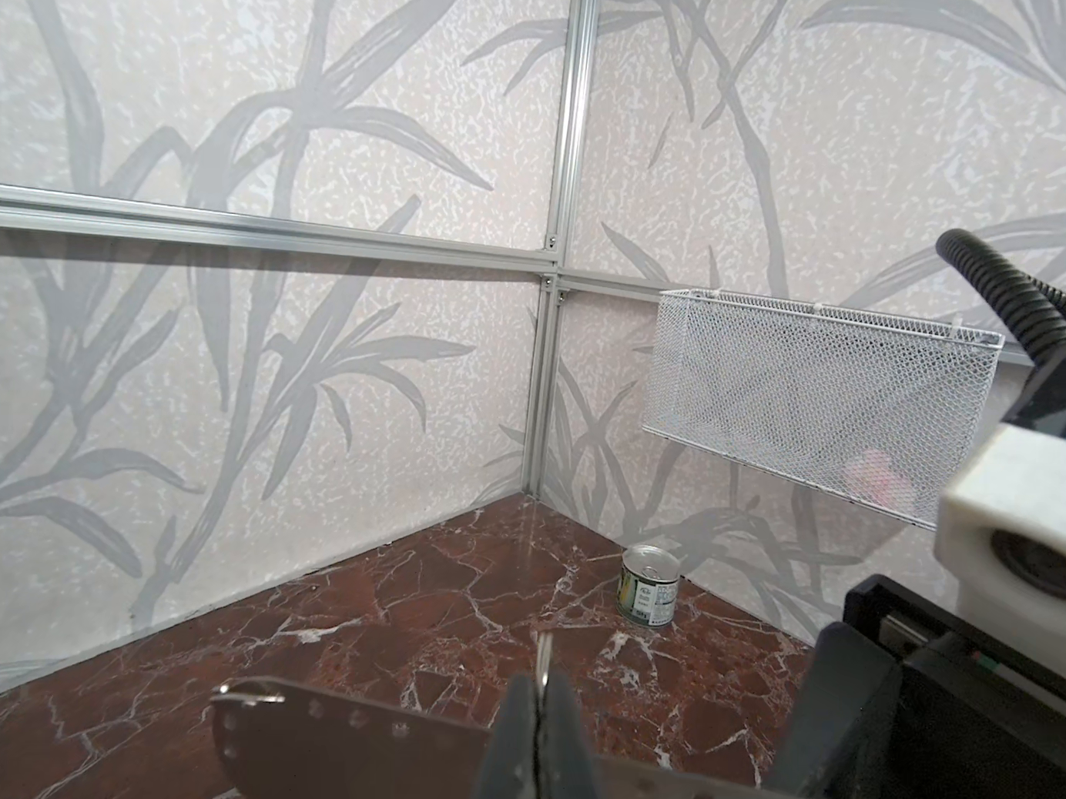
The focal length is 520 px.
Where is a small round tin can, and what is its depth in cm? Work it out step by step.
Location: (648, 567)
Edges: (620, 581), (678, 589)
Apparent size = sqrt((678 - 620)^2 + (589 - 581)^2) = 59 px
Actual size ≈ 7.0 cm
Depth = focal length * actual size / apparent size = 520 * 7.0 / 59 = 61.7 cm
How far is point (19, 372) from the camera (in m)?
0.445
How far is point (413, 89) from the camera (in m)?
0.652
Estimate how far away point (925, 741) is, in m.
0.141
